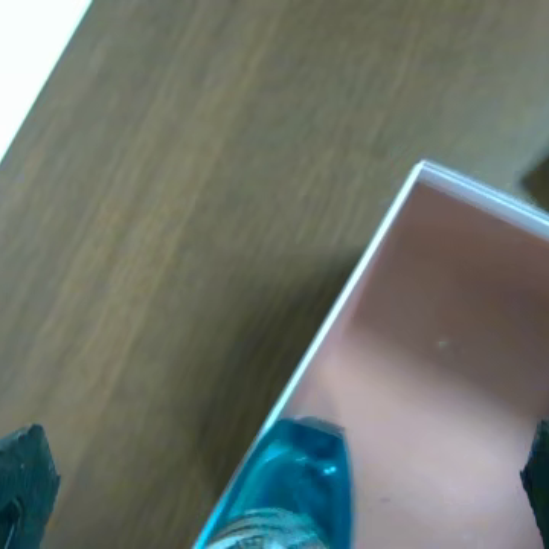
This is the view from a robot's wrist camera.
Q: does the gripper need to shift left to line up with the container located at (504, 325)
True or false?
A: False.
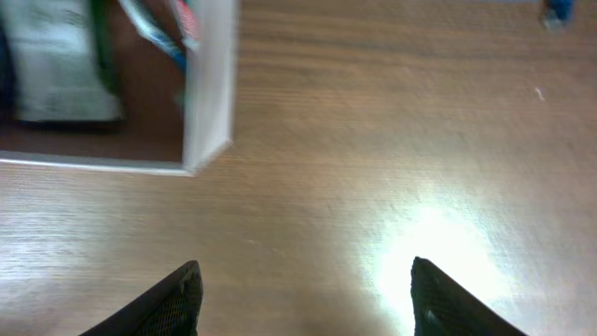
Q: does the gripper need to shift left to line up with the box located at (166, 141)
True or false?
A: True.
